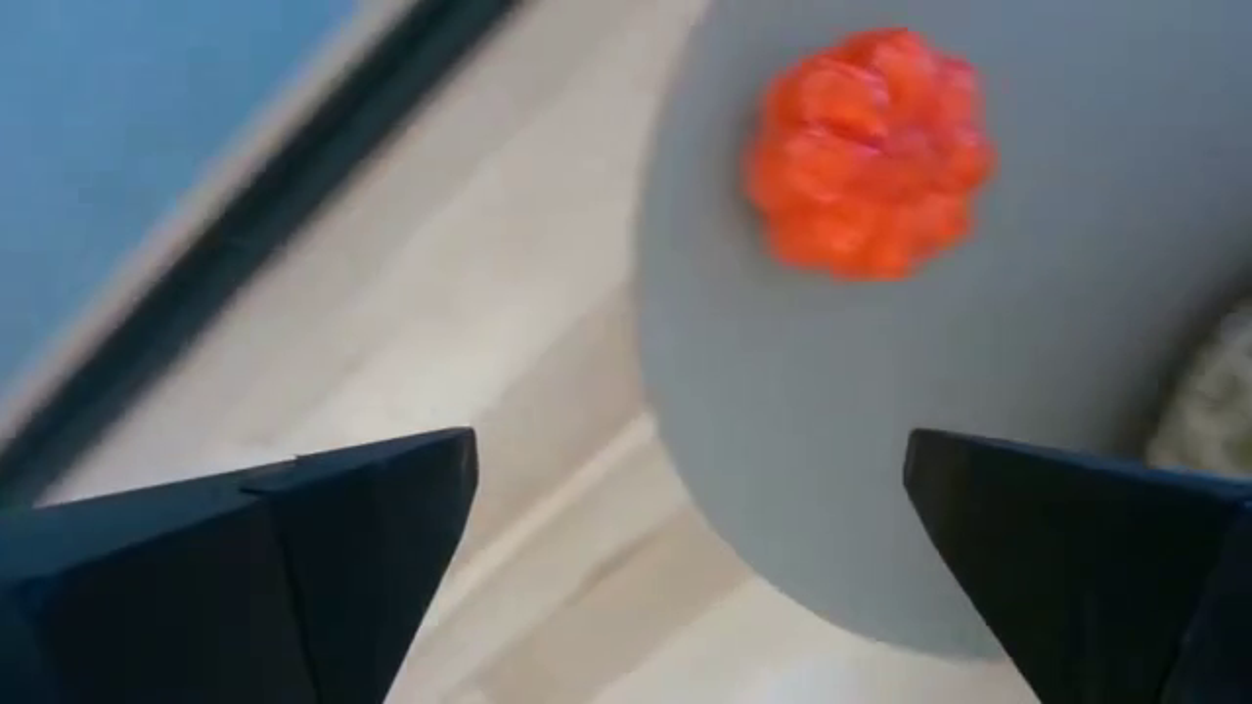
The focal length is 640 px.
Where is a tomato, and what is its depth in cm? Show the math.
Location: (873, 145)
Opposite edges: (745, 183), (985, 133)
Apparent size = sqrt((985 - 745)^2 + (183 - 133)^2) = 245 px
Actual size: about 7.6 cm
Depth = focal length * actual size / apparent size = 640 * 7.6 / 245 = 19.9 cm
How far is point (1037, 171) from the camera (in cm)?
24.6
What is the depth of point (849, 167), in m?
0.191
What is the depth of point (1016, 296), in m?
0.258
